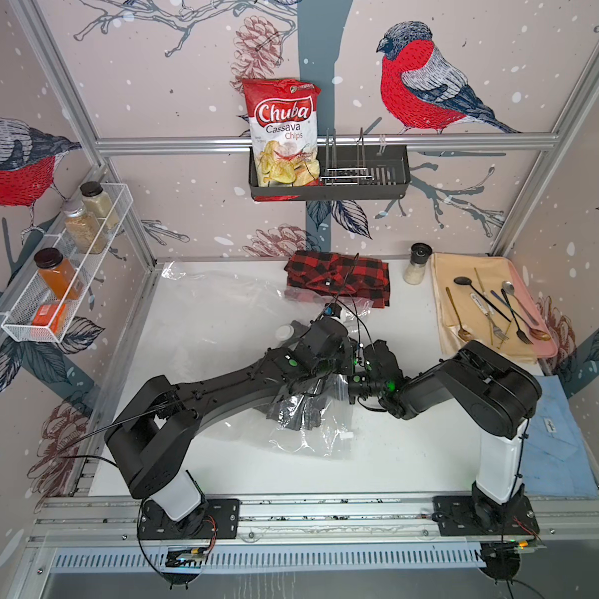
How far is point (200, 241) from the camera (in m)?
1.239
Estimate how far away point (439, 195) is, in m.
1.142
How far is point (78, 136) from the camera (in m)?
0.914
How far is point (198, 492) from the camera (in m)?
0.640
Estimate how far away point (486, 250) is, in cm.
127.7
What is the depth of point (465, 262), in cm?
120.1
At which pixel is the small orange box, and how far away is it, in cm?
(49, 314), 68.5 cm
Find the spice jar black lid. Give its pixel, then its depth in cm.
(96, 200), 81.4 cm
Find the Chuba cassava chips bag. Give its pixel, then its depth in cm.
(285, 131), 82.7 cm
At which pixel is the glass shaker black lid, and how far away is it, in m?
(416, 271), 1.137 m
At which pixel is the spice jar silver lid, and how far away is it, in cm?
(86, 230), 76.9 cm
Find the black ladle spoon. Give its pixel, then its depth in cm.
(462, 281), 116.3 cm
